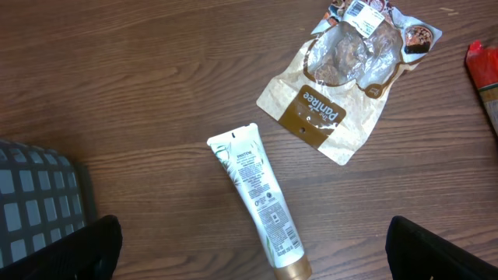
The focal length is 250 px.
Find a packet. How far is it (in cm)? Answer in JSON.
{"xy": [324, 98], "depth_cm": 35.5}
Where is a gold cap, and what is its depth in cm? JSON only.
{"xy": [301, 267], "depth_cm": 31.4}
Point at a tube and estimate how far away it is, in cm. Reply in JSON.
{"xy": [236, 145], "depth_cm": 34.9}
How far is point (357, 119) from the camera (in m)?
0.35
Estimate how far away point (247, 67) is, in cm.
38.6
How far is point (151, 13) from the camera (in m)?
0.41
